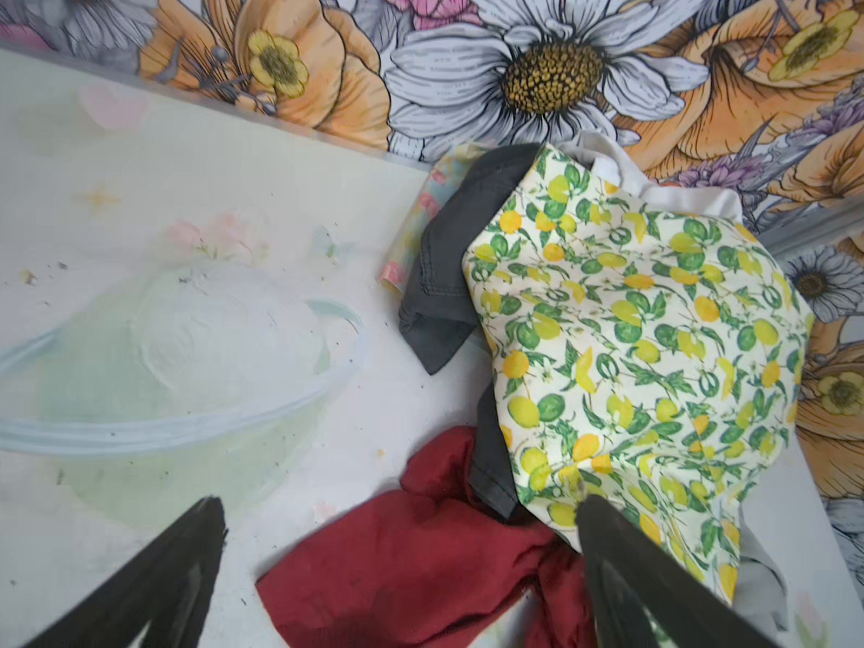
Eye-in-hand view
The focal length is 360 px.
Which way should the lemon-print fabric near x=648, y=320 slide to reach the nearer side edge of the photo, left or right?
right

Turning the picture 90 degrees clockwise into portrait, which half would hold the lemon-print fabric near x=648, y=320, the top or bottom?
bottom

